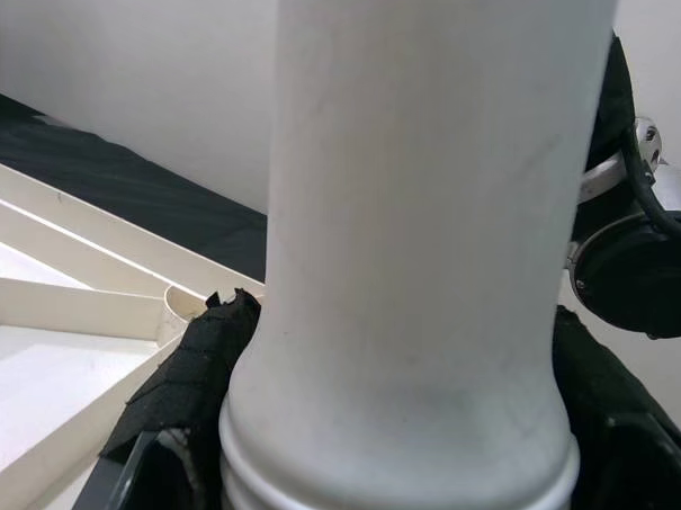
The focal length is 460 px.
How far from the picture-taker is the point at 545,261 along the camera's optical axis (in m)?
0.065

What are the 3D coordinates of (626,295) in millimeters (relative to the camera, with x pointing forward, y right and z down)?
(218, 137, 19)

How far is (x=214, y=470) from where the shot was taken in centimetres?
6.1

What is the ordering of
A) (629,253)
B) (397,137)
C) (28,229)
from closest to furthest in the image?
(397,137) → (629,253) → (28,229)

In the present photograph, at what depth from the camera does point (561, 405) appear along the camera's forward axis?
0.215 feet

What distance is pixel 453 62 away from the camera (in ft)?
0.178

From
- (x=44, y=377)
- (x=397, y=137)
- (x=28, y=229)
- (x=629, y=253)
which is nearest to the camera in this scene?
(x=397, y=137)

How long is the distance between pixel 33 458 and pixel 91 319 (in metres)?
0.124

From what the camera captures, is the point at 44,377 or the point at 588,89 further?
the point at 44,377

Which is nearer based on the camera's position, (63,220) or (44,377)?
(44,377)

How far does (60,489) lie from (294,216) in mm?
215

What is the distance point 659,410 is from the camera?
6.2 cm

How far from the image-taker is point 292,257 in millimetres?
60

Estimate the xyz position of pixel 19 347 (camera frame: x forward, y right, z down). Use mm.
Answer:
(276, -196, 56)

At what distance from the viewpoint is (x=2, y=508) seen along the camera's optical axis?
0.591 feet

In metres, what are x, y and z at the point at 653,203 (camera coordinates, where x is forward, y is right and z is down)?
(0.187, 0.128, -0.021)

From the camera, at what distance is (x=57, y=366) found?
271 mm

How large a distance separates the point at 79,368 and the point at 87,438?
6.6 centimetres

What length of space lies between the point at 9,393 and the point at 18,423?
0.024m

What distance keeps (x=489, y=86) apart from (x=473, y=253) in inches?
0.82

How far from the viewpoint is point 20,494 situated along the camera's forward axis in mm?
188

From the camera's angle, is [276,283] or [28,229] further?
[28,229]

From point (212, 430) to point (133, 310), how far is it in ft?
0.916
